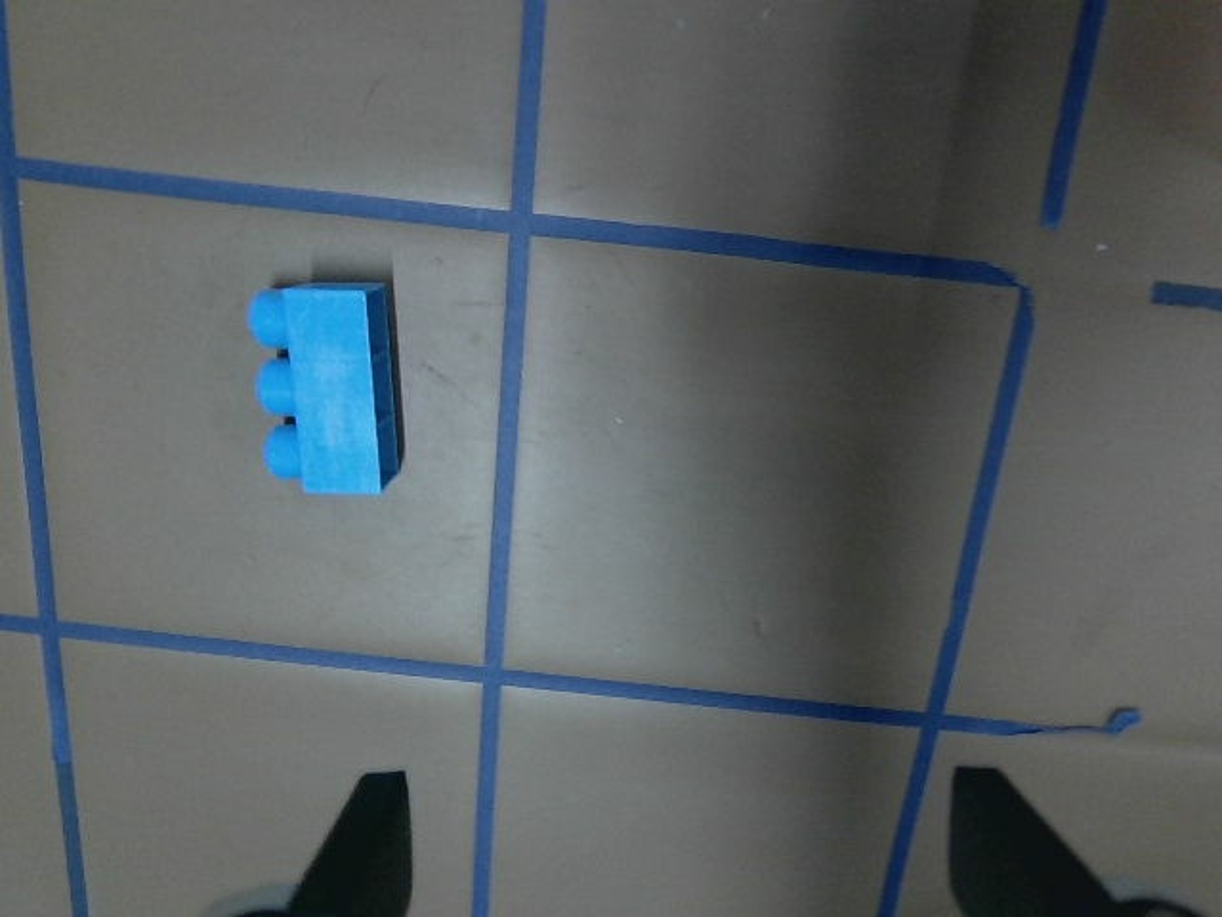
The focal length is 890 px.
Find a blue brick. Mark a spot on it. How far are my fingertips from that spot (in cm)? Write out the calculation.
Where the fingertips would meet: at (684, 779), depth ≈ 16.0 cm
Blue brick: at (333, 383), depth ≈ 40.2 cm
Ahead = object depth - fingertip depth = 40.2 - 16.0 = 24.2 cm
Right of the fingertips ≈ -14.1 cm
Down from the fingertips ≈ -9.3 cm
Total distance = √(ahead² + right² + down²) = √(24.2² + (-14.1)² + (-9.3)²) = 29.5 cm
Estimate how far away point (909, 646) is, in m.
0.468
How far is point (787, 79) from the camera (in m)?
0.388
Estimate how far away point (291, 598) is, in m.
0.468
